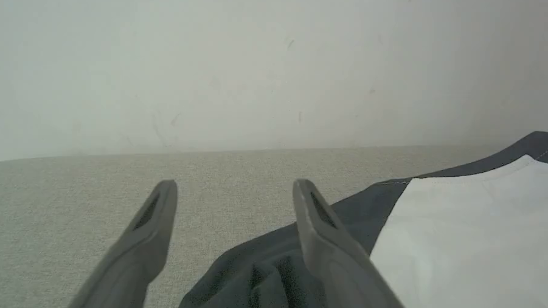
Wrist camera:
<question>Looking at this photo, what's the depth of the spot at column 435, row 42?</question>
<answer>51.9 centimetres.</answer>
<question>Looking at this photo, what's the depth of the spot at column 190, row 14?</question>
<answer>43.9 centimetres.</answer>
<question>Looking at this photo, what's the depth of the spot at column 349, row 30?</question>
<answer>48.7 centimetres.</answer>
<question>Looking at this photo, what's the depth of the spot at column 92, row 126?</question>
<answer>51.2 centimetres.</answer>
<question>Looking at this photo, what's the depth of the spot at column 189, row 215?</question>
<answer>28.8 centimetres.</answer>
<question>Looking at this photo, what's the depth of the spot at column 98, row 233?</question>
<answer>26.2 centimetres.</answer>
